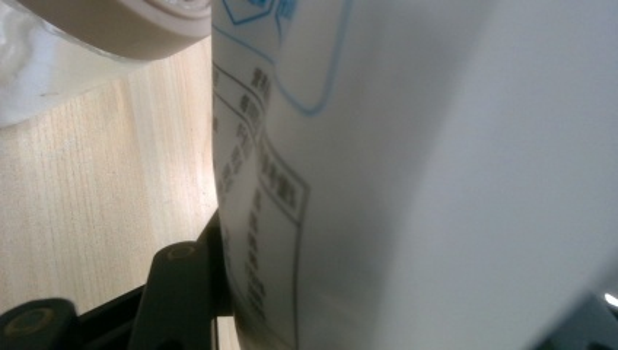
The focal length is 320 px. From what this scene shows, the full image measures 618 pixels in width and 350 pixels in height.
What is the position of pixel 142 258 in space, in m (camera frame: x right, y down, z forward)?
(-0.076, 0.038, 0.144)

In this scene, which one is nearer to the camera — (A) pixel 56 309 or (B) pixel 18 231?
(A) pixel 56 309

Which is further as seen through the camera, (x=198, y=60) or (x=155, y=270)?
(x=198, y=60)

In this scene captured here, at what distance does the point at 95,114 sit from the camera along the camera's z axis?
14.0 centimetres

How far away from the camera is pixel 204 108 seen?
0.216 m

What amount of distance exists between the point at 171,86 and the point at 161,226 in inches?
3.39

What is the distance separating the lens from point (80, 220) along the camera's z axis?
0.124 m

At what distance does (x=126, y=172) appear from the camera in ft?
0.484

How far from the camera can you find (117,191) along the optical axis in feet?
0.462

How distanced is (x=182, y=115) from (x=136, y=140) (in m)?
0.042

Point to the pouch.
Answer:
[407, 175]

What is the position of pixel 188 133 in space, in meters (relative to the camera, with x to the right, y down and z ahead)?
(-0.073, -0.026, 0.194)

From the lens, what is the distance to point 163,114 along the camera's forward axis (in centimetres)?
17.9

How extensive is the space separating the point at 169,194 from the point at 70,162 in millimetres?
51

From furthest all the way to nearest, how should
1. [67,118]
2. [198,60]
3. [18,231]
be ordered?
[198,60] → [67,118] → [18,231]

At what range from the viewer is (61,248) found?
0.378 ft

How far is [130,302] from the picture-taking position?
0.075 meters
